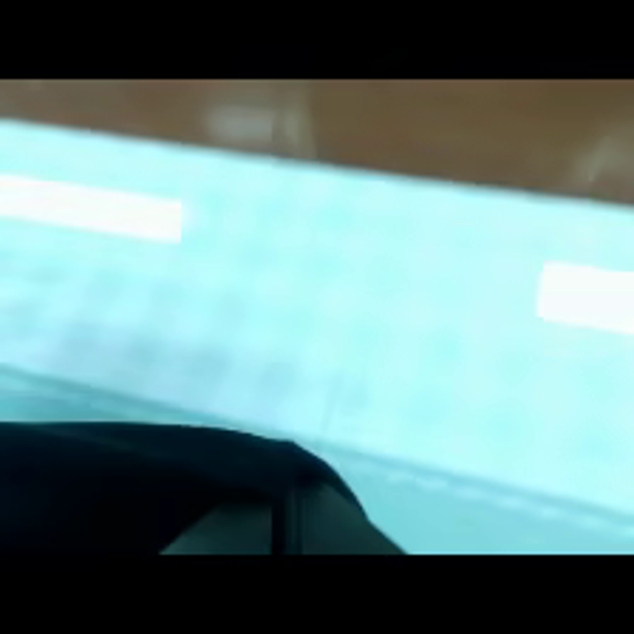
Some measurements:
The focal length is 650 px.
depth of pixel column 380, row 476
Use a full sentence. The image puts pixel column 380, row 476 at a depth of 59 centimetres.
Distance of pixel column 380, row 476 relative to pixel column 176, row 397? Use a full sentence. Pixel column 380, row 476 lies at a distance from pixel column 176, row 397 of about 21 centimetres.
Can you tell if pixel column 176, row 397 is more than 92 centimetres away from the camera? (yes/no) no
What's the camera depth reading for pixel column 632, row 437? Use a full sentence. From the viewpoint of this photo, pixel column 632, row 437 is 57 centimetres away.
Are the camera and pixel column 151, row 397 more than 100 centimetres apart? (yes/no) no
